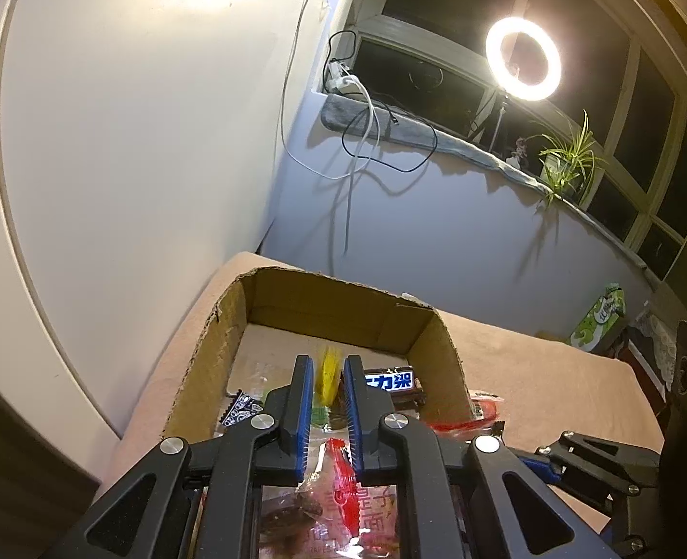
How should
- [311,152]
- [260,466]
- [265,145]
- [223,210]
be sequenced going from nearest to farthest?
[260,466]
[223,210]
[265,145]
[311,152]

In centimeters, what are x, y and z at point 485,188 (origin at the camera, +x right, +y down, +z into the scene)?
(35.1, -22.4, 64.9)

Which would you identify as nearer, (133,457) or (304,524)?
(304,524)

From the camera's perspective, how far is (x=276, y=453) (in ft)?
0.225

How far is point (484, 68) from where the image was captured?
1.026m

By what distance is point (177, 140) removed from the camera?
0.160m

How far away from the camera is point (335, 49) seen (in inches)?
24.90

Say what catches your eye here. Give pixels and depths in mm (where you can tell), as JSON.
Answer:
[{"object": "green packet", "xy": [598, 317]}, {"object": "open cardboard box", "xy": [211, 352], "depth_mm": 168}, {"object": "blurred yellow candy wrapper", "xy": [326, 373]}]

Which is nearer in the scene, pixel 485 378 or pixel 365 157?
pixel 485 378

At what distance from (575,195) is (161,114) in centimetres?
93.3

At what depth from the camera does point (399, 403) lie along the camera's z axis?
0.731 feet

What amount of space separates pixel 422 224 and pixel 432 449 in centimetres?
69.4

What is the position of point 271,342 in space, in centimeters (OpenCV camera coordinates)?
(-6.0, 5.3, 24.1)

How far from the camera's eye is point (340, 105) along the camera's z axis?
0.551 meters

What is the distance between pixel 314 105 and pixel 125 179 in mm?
549

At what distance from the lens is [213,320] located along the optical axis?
17.1cm

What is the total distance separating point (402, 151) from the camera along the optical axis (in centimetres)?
61.5

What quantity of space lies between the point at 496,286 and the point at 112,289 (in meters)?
0.894
